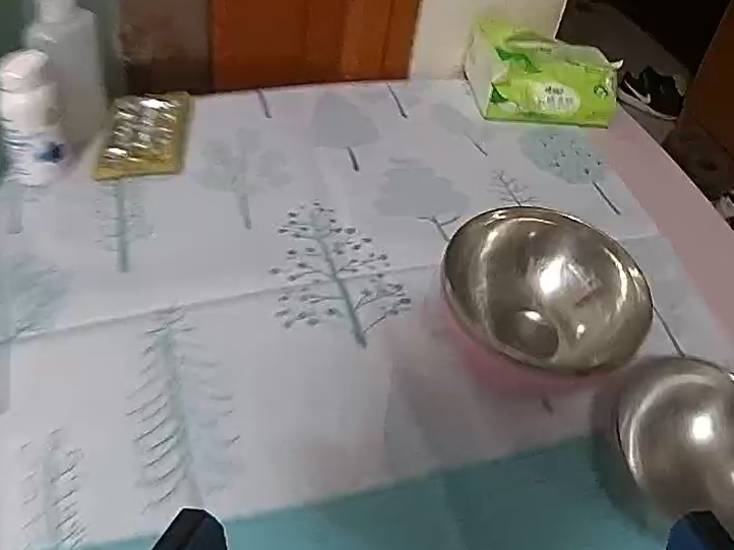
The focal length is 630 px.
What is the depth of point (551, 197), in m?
0.492
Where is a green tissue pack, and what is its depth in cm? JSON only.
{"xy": [525, 77], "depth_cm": 53.1}
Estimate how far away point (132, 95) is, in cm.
51.7
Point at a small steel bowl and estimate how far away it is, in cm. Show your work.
Position in the image: (542, 289)
Edge pixels: (447, 249), (646, 334)
Span in pixels = sqrt((646 - 447)**2 + (334 - 249)**2) = 216 px
Actual span ~ 12.2 cm
Distance = focal length * actual span / span in pixels = 630 * 12.2 / 216 = 35.6 cm
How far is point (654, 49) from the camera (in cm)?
252.5
